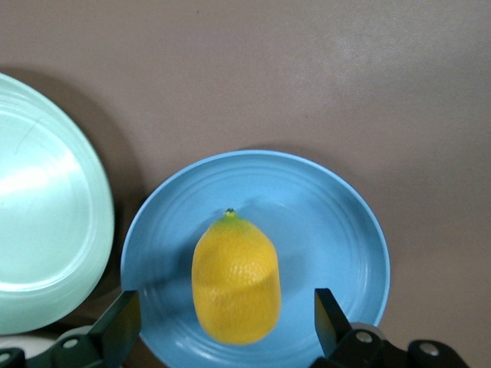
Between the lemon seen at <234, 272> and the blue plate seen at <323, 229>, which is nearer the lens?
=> The lemon
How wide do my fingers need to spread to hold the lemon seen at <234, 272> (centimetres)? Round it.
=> 6 centimetres
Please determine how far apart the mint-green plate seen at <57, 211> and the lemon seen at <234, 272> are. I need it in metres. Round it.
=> 0.15 metres
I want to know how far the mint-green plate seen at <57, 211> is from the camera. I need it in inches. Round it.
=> 9 inches
